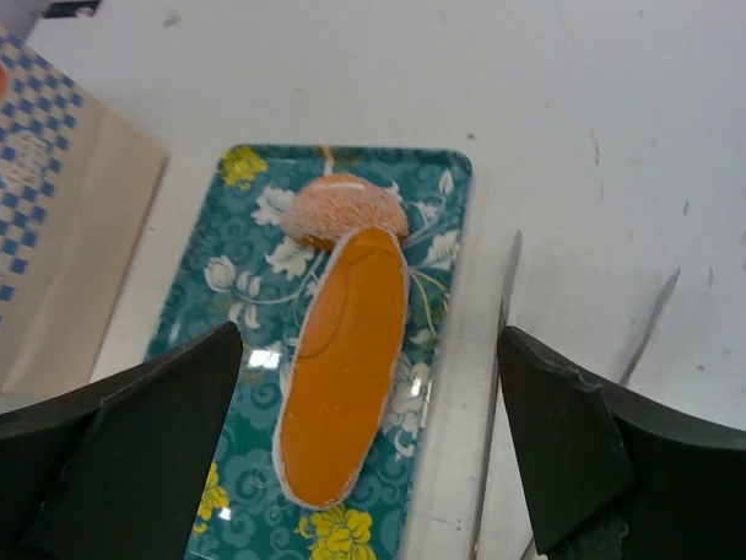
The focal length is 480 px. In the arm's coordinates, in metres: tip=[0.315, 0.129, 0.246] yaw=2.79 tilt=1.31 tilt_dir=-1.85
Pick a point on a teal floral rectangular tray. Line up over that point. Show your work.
Teal floral rectangular tray: at (443, 183)
Spot straight below the gripper: (465, 428)
Offset right in the picture ≈ -0.005 m
Offset up in the picture ≈ 0.212 m
Picture right, in the arm's axes = (cos(yaw), sin(yaw)) = (cos(2.79), sin(2.79)) = (-0.939, 0.344)
Picture up, in the arm's axes = (-sin(yaw), cos(yaw)) = (-0.344, -0.939)
Move = offset right * picture right + offset up * picture up = -0.005 * (-0.939, 0.344) + 0.212 * (-0.344, -0.939) = (-0.068, -0.201) m
Target = tip + move = (0.315, 0.129) + (-0.068, -0.201) = (0.247, -0.072) m
Distance to move = sqrt((-0.068)^2 + (-0.201)^2) = 0.212 m
Lined up before the move (within 0.02 m)? 0.212 >= 0.02, so no
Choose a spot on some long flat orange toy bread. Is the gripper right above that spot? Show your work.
Long flat orange toy bread: at (345, 362)
Spot straight below the gripper: (465, 428)
Offset right in the picture ≈ -0.076 m
Offset up in the picture ≈ 0.041 m
Picture right, in the arm's axes = (cos(yaw), sin(yaw)) = (cos(2.79), sin(2.79)) = (-0.939, 0.344)
Picture up, in the arm's axes = (-sin(yaw), cos(yaw)) = (-0.344, -0.939)
Move = offset right * picture right + offset up * picture up = -0.076 * (-0.939, 0.344) + 0.041 * (-0.344, -0.939) = (0.057, -0.065) m
Target = tip + move = (0.315, 0.129) + (0.057, -0.065) = (0.372, 0.064) m
Distance to move = sqrt(0.057^2 + (-0.065)^2) = 0.086 m
Lined up (within 0.02 m)? 0.086 >= 0.02, so no
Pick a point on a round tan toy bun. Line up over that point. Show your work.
Round tan toy bun: at (349, 208)
Spot straight below the gripper: (465, 428)
Offset right in the picture ≈ -0.076 m
Offset up in the picture ≈ 0.167 m
Picture right, in the arm's axes = (cos(yaw), sin(yaw)) = (cos(2.79), sin(2.79)) = (-0.939, 0.344)
Picture up, in the arm's axes = (-sin(yaw), cos(yaw)) = (-0.344, -0.939)
Move = offset right * picture right + offset up * picture up = -0.076 * (-0.939, 0.344) + 0.167 * (-0.344, -0.939) = (0.014, -0.183) m
Target = tip + move = (0.315, 0.129) + (0.014, -0.183) = (0.329, -0.054) m
Distance to move = sqrt(0.014^2 + (-0.183)^2) = 0.184 m
Lined up before the move (within 0.02 m)? 0.184 >= 0.02, so no
